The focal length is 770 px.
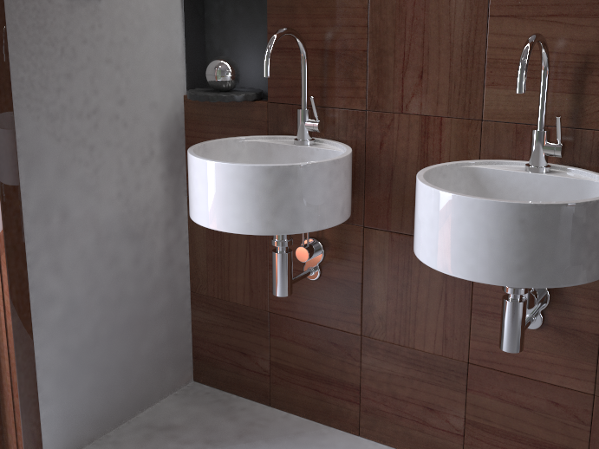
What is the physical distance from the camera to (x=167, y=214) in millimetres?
2357

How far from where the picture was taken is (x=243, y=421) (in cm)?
235

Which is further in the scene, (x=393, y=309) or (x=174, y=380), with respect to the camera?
(x=174, y=380)

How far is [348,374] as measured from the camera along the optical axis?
2.23 meters

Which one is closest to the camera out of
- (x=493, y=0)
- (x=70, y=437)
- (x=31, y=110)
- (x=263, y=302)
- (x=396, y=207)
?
(x=493, y=0)

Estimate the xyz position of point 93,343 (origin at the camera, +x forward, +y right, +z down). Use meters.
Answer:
(2.18, -0.58, 0.33)

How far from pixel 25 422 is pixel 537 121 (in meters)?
1.48

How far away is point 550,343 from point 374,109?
73 cm

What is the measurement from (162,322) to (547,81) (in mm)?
1369

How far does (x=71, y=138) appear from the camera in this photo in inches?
78.6

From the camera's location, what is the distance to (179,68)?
90.3 inches

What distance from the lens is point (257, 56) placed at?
2.29 m

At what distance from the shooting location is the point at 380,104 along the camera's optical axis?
6.47 ft

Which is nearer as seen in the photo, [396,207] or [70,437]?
[396,207]

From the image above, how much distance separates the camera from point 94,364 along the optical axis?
2.20 m

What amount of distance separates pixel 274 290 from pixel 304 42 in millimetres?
661

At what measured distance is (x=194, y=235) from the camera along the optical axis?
8.00 ft

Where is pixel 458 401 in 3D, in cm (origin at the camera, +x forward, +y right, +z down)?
(205, 42, 47)

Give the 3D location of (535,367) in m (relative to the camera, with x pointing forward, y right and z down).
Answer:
(1.91, 0.58, 0.35)

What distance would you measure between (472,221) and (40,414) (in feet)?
4.20

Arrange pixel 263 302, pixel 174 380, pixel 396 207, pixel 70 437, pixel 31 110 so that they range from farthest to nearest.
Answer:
1. pixel 174 380
2. pixel 263 302
3. pixel 70 437
4. pixel 396 207
5. pixel 31 110

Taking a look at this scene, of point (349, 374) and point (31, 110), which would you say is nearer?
point (31, 110)

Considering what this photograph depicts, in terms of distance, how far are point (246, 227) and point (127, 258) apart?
1.95 feet
